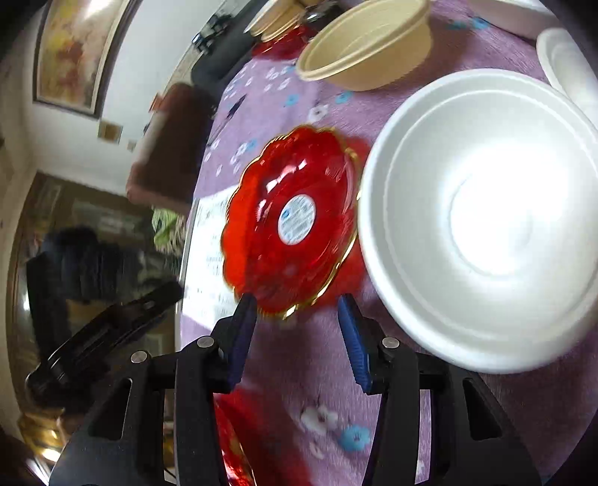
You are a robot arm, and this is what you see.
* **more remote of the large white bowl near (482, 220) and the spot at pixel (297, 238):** spot at pixel (297, 238)
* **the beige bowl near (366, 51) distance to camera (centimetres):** 10.0
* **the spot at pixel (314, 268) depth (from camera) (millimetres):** 156
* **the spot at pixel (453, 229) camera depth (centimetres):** 9.9
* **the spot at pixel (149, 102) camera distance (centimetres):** 136.3
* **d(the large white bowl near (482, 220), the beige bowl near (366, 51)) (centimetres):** 11.9
